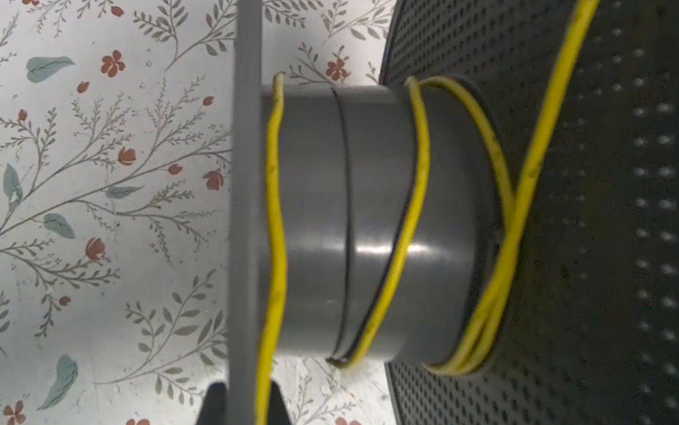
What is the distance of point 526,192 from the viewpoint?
10.9 centimetres

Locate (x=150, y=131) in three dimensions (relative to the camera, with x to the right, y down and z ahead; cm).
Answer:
(-11.4, -4.5, 25.9)

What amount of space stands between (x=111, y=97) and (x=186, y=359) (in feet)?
0.50

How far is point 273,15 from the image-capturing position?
279 mm

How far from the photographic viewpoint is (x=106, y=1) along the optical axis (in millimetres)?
271

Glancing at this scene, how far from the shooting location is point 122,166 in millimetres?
254

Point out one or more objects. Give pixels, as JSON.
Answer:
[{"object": "spool", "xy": [364, 224]}]

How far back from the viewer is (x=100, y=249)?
246 millimetres

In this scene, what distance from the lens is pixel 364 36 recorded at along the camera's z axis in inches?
11.09

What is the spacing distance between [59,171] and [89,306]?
0.08 meters

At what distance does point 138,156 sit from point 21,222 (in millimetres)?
78

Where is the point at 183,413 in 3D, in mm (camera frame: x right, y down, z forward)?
(-81, 95, 238)

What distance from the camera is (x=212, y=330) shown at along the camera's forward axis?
24.5 cm

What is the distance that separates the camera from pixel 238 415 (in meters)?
0.07
